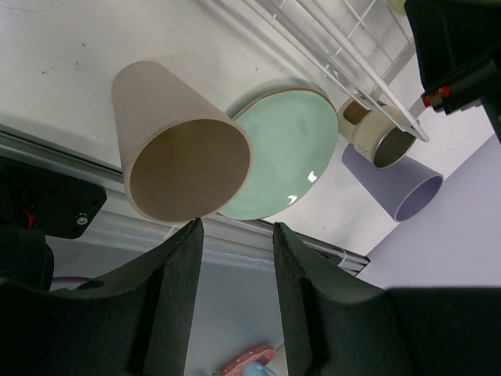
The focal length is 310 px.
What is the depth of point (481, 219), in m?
0.75
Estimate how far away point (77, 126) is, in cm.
27.1
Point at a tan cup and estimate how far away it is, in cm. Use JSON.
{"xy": [186, 154], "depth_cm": 26.2}
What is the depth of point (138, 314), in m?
0.07
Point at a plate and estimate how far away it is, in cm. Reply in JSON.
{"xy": [290, 123], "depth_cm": 37.9}
